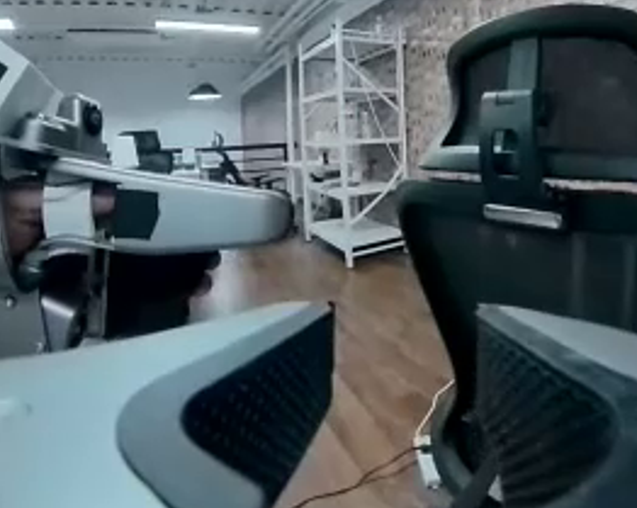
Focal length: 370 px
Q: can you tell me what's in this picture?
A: it's a gripper's-eye view of an office-like room with a wooden floor, where a black mesh chair stands on the right, a white metal shelf unit sits further back and some gripper or robot hardware shows on the left.
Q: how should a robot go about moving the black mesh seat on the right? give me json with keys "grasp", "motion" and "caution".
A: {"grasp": "hold the frame of the backrest rather than the mesh", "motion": "push or pull it slowly along the floor", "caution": "keep clear of the cables on the floor next to it"}
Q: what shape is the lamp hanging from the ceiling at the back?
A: a wide, shallow dome
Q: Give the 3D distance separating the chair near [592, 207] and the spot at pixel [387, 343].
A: 1.82 metres
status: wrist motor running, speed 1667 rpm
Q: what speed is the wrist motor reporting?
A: the wrist motor is reporting 1667 rpm.
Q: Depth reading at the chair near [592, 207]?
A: 0.30 metres
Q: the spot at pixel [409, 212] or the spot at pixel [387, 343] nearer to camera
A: the spot at pixel [409, 212]
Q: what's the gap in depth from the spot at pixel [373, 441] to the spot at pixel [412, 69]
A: 1.25 metres
